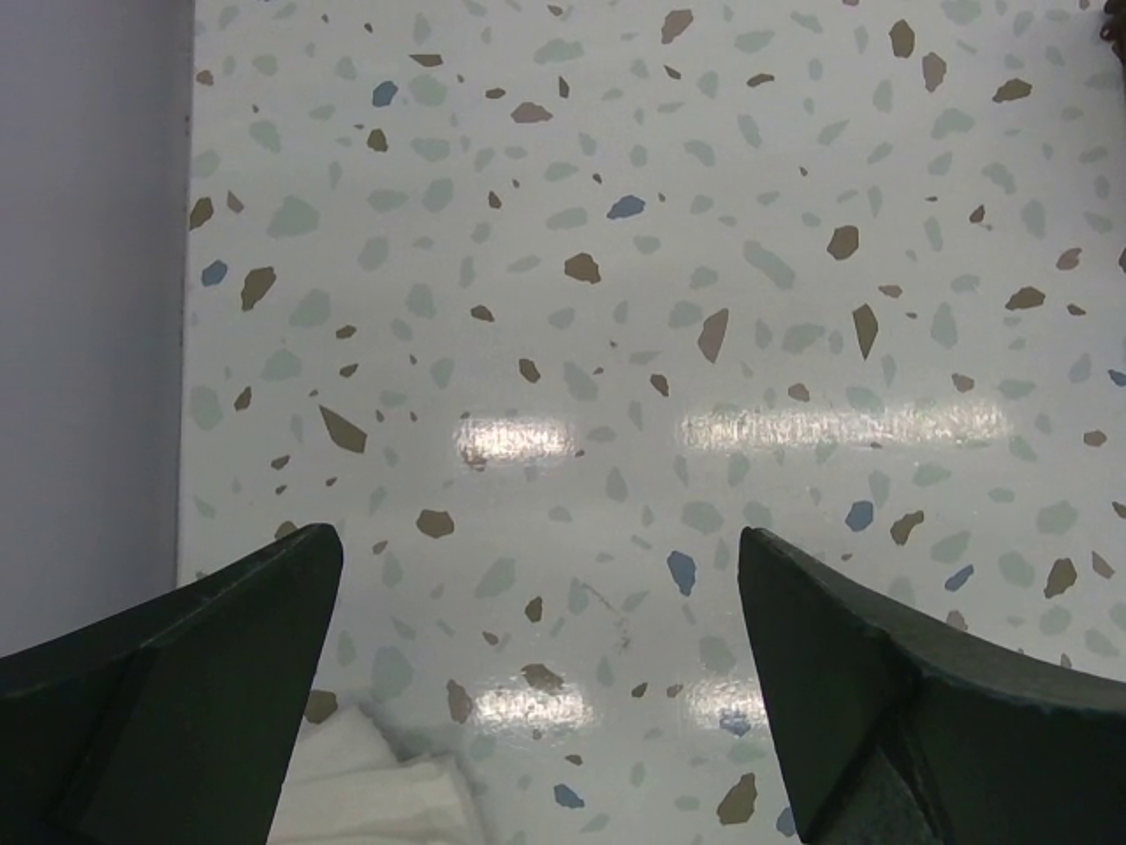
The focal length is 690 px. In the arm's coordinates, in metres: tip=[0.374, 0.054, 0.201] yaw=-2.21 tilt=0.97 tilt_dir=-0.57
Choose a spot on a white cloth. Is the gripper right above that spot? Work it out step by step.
White cloth: at (349, 793)
Spot straight below the gripper: (589, 525)
Gap right in the picture ≈ -0.107 m
Gap up in the picture ≈ -0.119 m
Picture right, in the arm's axes = (cos(yaw), sin(yaw)) = (cos(-2.21), sin(-2.21)) = (-0.597, -0.803)
Picture up, in the arm's axes = (-sin(yaw), cos(yaw)) = (0.803, -0.597)
Move = gap right × picture right + gap up × picture up = -0.107 × (-0.597, -0.803) + (-0.119) × (0.803, -0.597) = (-0.032, 0.157) m
New position = tip + move = (0.374, 0.054) + (-0.032, 0.157) = (0.342, 0.211) m
Length of the move = √((-0.032)² + 0.157²) = 0.160 m
Lined up (within 0.02 m)? 0.160 ≥ 0.02, so no
